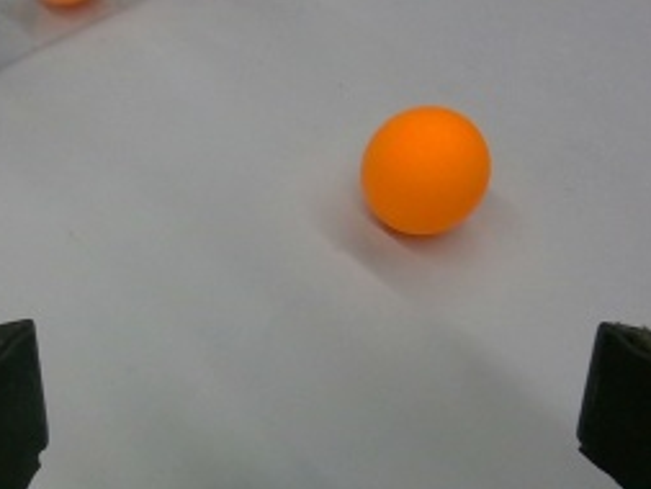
The width of the ball is 1.5 inches.
The z-distance from the camera to the ball is 6.4 inches.
